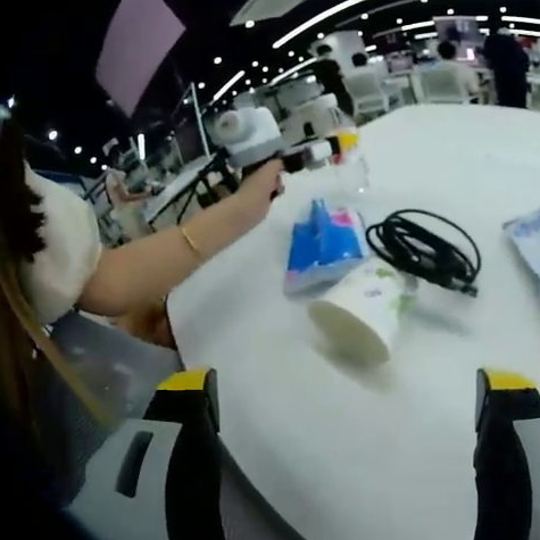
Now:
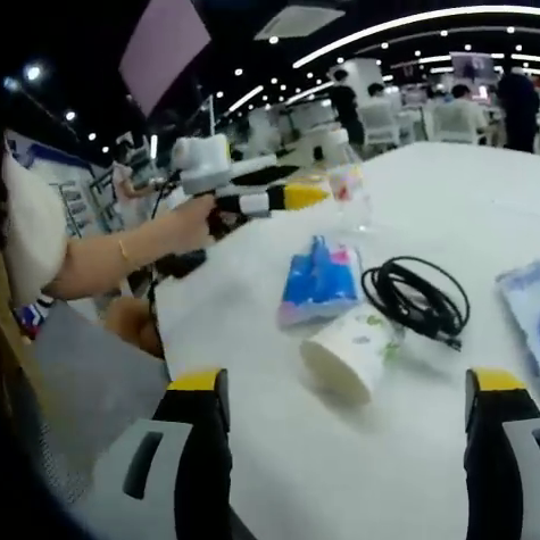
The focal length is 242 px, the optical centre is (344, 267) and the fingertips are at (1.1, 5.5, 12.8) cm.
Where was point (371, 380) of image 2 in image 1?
[386, 333]
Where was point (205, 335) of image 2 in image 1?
[213, 317]
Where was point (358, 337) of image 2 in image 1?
[370, 290]
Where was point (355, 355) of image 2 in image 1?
[368, 309]
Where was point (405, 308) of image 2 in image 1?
[415, 255]
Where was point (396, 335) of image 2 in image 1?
[408, 286]
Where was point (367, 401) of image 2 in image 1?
[384, 356]
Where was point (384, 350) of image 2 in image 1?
[397, 301]
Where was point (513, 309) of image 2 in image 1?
[524, 255]
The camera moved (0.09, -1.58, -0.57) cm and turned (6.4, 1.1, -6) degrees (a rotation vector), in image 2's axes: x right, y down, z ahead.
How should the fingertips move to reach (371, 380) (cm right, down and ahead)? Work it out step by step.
In image 1: (386, 333)
Lens distortion: too large to triangulate
Depth by eye ≈ 15.4 cm
Right of the camera ≈ 1.8 cm
Down from the camera ≈ 7.9 cm
Offset = (right, down, depth) − fingertips = (1.8, 7.9, 15.4) − (1.1, 5.5, 12.8) = (0.7, 2.4, 2.6) cm
Is that point where the fingertips would close? no
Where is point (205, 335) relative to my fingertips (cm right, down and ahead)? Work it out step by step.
In image 1: (213, 317)
Lens distortion: too large to triangulate
Depth by eye ≈ 28.8 cm
Right of the camera ≈ -19.6 cm
Down from the camera ≈ 9.7 cm
Offset = (right, down, depth) − fingertips = (-19.6, 9.7, 28.8) − (1.1, 5.5, 12.8) = (-20.7, 4.2, 16.0) cm
Is that point where the fingertips would close? no
